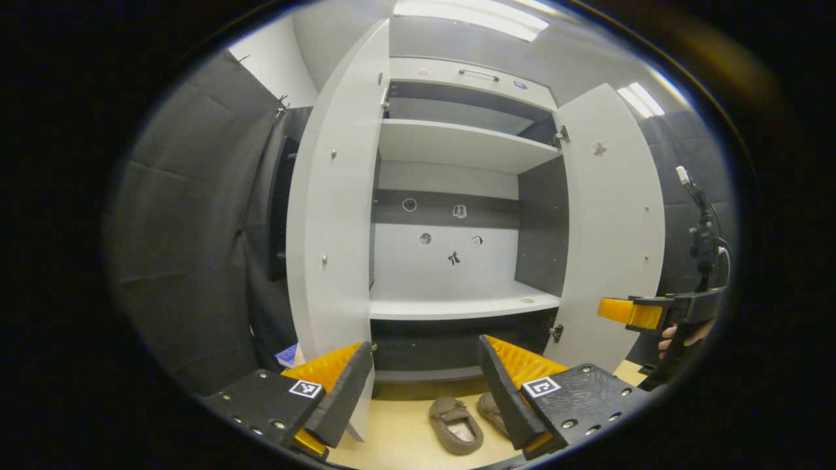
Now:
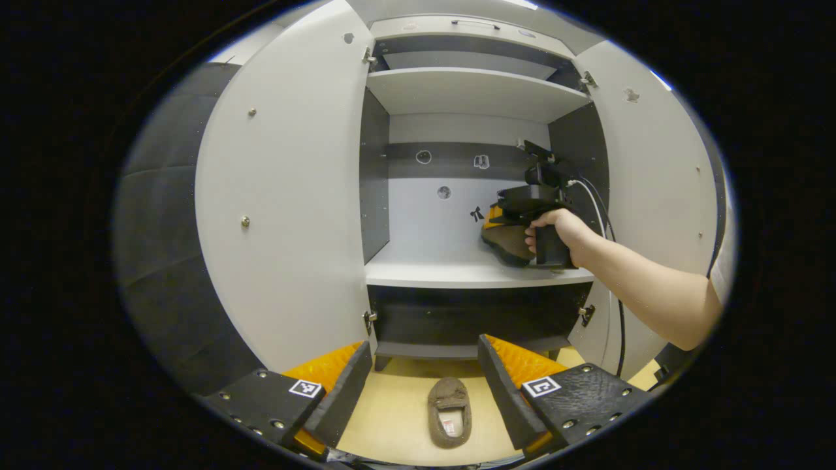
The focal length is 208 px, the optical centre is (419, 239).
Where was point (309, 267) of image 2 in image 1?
[348, 301]
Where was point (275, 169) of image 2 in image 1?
[340, 214]
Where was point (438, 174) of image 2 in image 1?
[421, 222]
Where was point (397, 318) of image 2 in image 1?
[390, 350]
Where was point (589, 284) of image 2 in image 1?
[555, 309]
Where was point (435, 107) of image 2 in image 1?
[424, 159]
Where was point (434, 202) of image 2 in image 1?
[416, 248]
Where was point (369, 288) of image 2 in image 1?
[372, 322]
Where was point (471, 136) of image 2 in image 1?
[451, 186]
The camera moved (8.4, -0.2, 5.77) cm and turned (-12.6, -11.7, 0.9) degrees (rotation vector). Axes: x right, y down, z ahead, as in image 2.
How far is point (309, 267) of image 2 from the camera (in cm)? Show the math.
Match in image 1: (348, 301)
Lens distortion: too large to triangulate
Depth ≈ 20.3 cm
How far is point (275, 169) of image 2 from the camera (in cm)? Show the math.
Match in image 1: (340, 214)
Lens distortion: too large to triangulate
Depth ≈ 13.9 cm
